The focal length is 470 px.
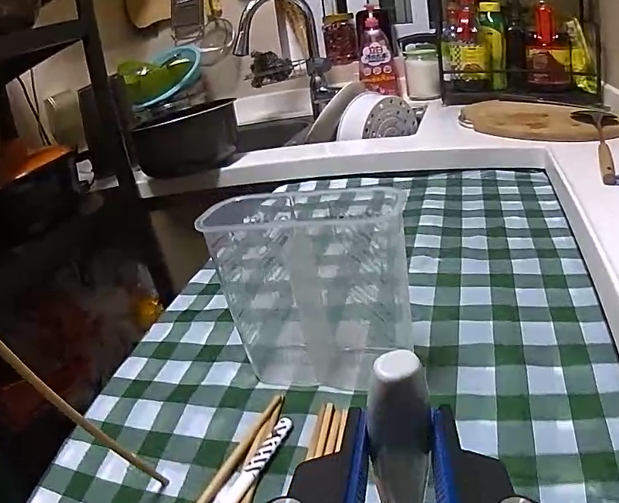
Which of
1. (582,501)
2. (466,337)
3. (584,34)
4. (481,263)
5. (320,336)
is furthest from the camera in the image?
(584,34)

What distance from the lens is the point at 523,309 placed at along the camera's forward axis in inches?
16.20

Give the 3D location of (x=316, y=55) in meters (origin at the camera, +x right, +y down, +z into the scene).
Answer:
(0.000, -0.529, 1.188)

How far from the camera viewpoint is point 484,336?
38.9 centimetres

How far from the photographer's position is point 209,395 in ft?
1.310

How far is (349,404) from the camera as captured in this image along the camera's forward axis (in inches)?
14.02

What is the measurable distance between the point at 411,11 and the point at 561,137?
29.96 inches

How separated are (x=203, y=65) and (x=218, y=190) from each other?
0.656m

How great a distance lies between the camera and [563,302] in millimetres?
409

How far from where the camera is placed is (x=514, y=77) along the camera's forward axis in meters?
1.041

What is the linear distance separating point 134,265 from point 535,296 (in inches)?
34.58

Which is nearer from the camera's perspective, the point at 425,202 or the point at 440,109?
the point at 425,202

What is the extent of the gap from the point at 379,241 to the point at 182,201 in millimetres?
738

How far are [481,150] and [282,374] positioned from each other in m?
0.536

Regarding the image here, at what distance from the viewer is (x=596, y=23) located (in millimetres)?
878

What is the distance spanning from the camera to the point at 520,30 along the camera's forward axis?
1000 millimetres

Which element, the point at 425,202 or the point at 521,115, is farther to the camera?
the point at 521,115

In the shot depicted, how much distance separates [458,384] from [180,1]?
1.444m

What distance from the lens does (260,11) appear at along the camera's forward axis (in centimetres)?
128.1

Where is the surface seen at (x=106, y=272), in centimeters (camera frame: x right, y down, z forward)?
(-48.4, 3.6, 103.4)

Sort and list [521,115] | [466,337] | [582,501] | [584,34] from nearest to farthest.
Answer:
[582,501], [466,337], [521,115], [584,34]

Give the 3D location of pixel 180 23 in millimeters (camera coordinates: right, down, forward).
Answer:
(-445, -742, 1354)

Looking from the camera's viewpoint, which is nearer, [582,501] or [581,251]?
[582,501]
